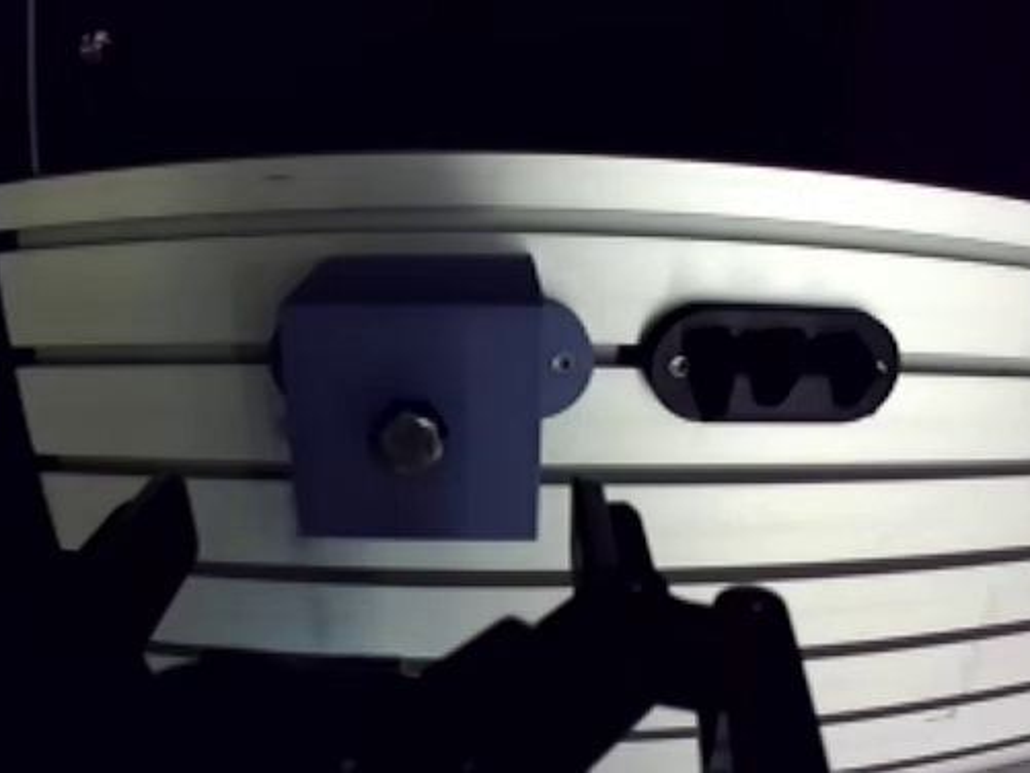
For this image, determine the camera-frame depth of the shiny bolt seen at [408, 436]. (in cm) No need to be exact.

22 cm.

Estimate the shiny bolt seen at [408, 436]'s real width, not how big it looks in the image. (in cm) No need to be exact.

2 cm.

